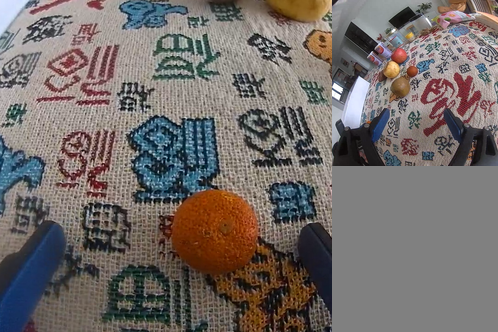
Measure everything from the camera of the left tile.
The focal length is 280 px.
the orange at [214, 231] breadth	1.2 inches
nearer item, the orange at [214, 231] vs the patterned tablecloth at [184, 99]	The orange
